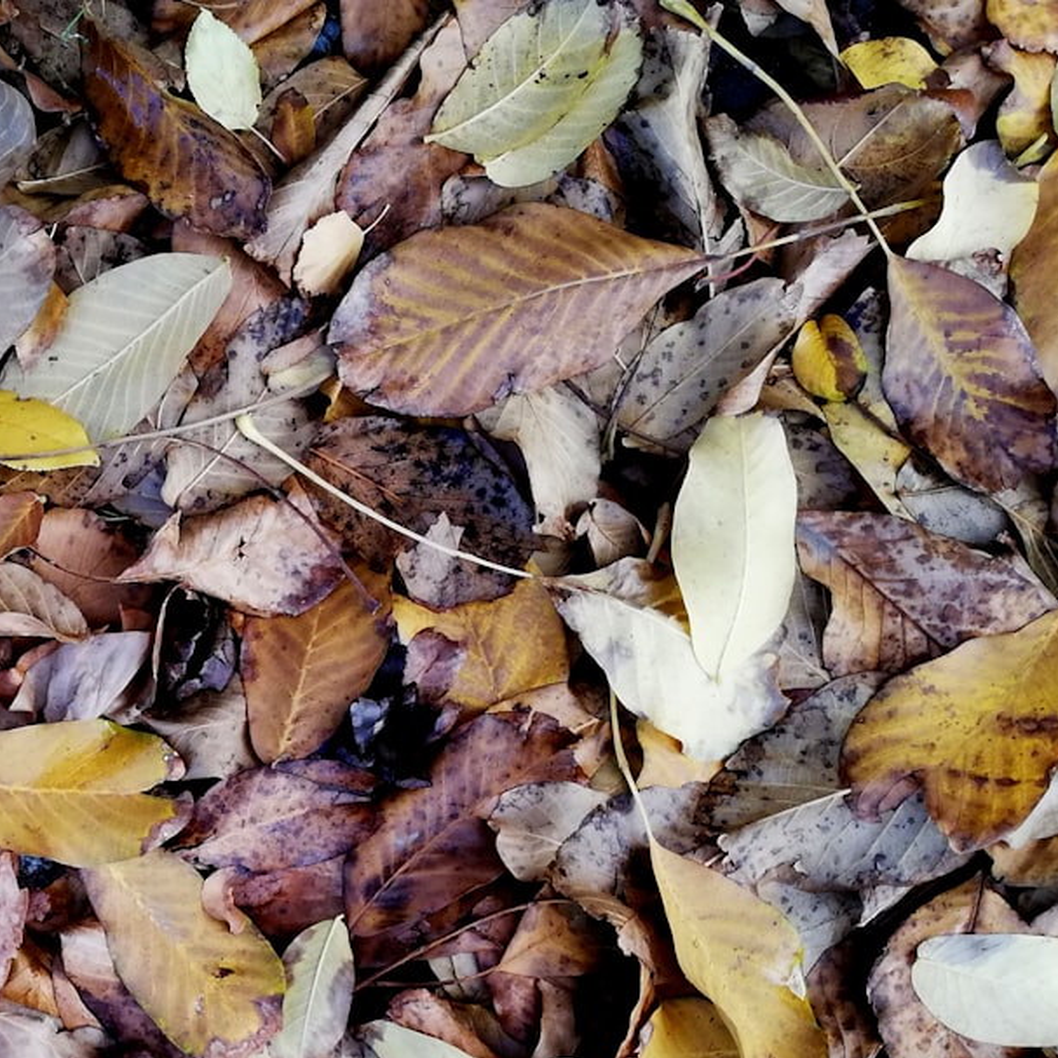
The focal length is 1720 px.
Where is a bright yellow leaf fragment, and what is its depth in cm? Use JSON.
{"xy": [47, 788], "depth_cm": 51.5}
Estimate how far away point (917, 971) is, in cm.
54.6
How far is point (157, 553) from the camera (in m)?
0.522
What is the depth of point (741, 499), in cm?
51.6
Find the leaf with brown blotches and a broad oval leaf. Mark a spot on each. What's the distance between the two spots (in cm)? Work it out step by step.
Leaf with brown blotches: pixel (171, 143), depth ≈ 52.5 cm
Broad oval leaf: pixel (495, 309), depth ≈ 52.9 cm
Gap across the image ≈ 11.1 cm
Depth gap = 52.9 - 52.5 = 0.4 cm
Straight-line distance = √(gap across the image² + depth gap²) = √(11.1² + 0.4²) = 11.1 cm
